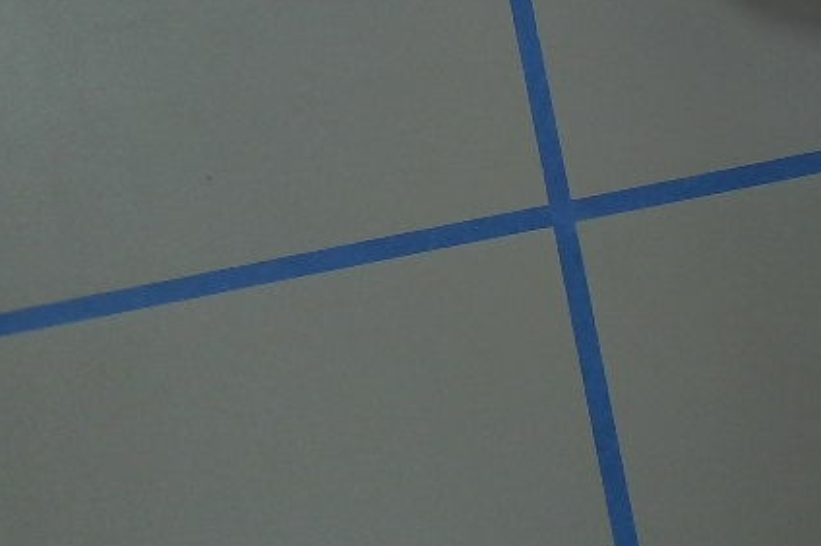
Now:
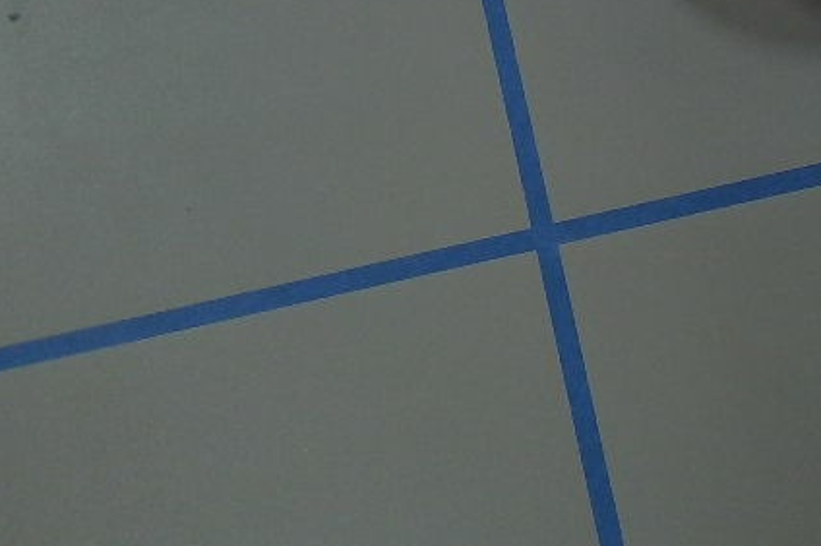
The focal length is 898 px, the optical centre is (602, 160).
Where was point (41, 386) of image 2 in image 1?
[59, 348]
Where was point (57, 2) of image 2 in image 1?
out of view
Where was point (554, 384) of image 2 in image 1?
[568, 360]
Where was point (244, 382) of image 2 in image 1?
[260, 350]
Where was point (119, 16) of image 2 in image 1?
out of view
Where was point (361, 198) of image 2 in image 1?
[380, 170]
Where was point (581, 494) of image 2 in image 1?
[593, 470]
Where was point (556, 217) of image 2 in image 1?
[573, 195]
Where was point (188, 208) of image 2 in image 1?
[208, 176]
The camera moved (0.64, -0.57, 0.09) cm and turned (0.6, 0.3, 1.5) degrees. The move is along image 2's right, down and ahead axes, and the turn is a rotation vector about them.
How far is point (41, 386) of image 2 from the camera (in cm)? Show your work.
In image 1: (59, 348)
Lens distortion: small
With the camera's turn undone = (59, 348) rotated by (-0.6, -0.3, -1.5) degrees = (57, 373)
Disparity in x = 57 - 41 = 16 px
Pixels from centre = 57 - 602 = -545 px
Depth = (focal length * move right - pixels from centre * move ahead) / disparity = (898 * 0.64 - (-545) * 0.09) / 16 = (574.72 - (-49.05)) / 16 = 623.77 / 16 = 39.0 cm
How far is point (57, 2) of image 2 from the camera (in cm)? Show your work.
In image 1: out of view, so can't triangulate
Depth by eye: about 41.8 cm
